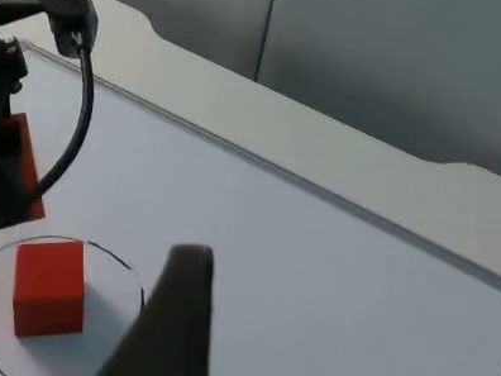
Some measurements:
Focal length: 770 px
Q1. Looking at this photo's reflection in a mirror, which side of the picture is the orange cube seen at (30, 156) on, left or right?
A1. right

Q2. Which side of the image is free of the orange cube seen at (30, 156), left or right?
A2. right

Q3. If this photo were rotated 180 degrees, would the red cube seen at (48, 285) end up right of centre?
A3. yes

